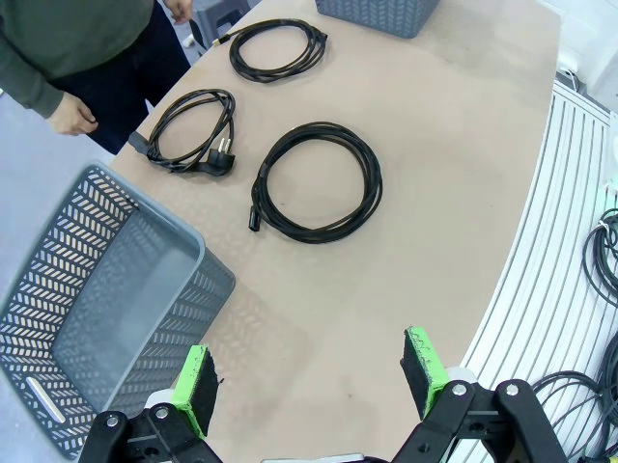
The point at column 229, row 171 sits 46.8 cm from the camera.
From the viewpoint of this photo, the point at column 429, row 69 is 50.0 cm away.
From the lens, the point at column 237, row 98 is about 50.8 cm away.
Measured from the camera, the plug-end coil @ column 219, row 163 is 44.4 cm away.
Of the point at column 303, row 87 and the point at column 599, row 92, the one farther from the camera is the point at column 599, row 92.
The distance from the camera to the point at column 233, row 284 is 41.1 cm.
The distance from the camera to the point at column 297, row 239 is 42.4 cm.
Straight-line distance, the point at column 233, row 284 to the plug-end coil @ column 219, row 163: 16.2 cm.
